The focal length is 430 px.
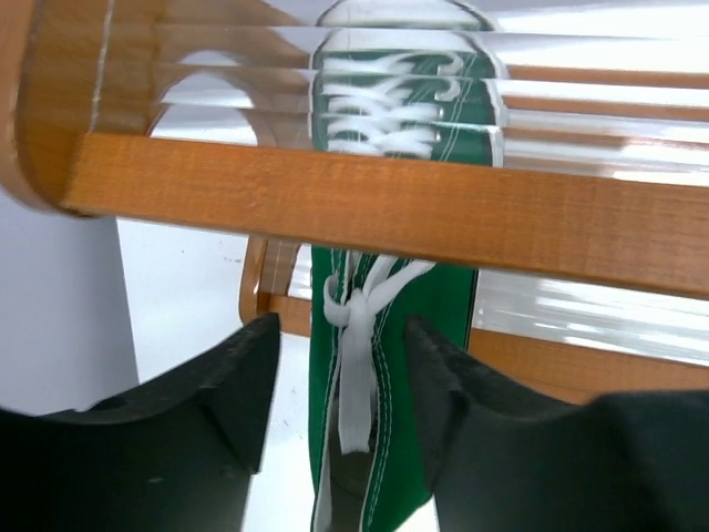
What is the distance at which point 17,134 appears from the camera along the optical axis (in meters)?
0.094

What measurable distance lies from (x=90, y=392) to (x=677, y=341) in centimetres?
47.5

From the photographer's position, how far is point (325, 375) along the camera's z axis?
0.137m

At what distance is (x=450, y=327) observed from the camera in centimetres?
15.2

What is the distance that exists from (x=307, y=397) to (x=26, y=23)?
0.344 meters

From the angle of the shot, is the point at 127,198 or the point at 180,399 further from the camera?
the point at 127,198

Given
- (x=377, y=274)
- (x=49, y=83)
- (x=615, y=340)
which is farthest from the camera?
(x=615, y=340)

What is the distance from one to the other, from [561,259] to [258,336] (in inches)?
3.02

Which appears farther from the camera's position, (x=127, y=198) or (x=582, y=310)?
(x=582, y=310)

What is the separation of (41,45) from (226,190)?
0.175 ft

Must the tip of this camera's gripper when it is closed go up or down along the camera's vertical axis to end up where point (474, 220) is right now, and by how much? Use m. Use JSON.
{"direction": "up", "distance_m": 0.027}

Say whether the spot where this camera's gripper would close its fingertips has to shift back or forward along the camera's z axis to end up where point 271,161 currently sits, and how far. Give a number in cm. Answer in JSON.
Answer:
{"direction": "back", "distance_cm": 5.4}

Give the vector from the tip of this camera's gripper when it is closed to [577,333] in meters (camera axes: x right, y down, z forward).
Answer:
(0.112, 0.013, 0.058)

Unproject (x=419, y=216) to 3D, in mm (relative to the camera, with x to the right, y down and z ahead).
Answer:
(12, -11, 88)

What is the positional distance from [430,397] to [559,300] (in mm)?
146

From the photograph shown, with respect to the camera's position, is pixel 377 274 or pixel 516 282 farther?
pixel 516 282

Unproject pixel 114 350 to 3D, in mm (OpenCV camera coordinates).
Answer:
(-252, 81, 446)

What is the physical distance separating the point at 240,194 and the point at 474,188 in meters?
0.050

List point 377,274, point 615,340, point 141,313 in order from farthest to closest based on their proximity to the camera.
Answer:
point 141,313 → point 615,340 → point 377,274

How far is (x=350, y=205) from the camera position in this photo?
0.091 m

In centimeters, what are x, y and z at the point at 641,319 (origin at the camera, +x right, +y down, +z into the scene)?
(13.4, 2.2, 20.3)

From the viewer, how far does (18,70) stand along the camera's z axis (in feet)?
0.308

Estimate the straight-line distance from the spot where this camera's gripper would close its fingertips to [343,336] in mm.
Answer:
17

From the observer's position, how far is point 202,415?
0.074 meters

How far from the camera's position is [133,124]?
12.0 centimetres

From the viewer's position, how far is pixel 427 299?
0.468 ft

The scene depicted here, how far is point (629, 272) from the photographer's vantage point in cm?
8.0
